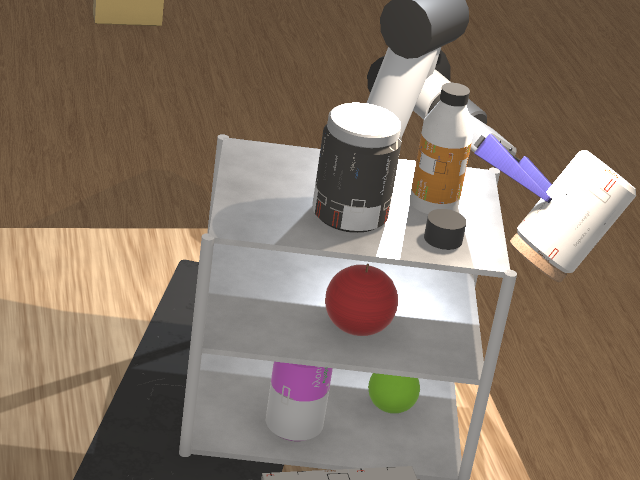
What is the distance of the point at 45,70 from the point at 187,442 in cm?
236.6

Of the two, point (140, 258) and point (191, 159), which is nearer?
point (140, 258)

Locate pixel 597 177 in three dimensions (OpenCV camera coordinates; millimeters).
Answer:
(330, -74, 1871)

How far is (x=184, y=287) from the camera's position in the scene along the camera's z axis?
2040 mm

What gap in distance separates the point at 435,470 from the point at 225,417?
0.248 meters

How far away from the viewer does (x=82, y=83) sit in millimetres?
3916

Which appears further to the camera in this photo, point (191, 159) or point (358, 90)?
point (358, 90)

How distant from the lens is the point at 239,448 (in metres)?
1.766

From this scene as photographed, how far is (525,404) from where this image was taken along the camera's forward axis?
300.9cm

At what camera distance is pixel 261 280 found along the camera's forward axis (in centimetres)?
180.9

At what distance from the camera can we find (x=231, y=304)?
1759mm

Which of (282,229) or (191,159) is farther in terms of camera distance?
(191,159)

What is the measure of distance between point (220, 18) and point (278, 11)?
0.612ft

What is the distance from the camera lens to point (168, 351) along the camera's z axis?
75.46 inches

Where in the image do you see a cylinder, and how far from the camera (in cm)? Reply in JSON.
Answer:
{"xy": [445, 229], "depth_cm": 163.6}

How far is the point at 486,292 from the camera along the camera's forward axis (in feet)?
10.929

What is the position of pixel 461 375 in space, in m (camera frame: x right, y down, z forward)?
(0.153, 0.147, 1.700)

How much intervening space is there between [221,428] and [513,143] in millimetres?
2276
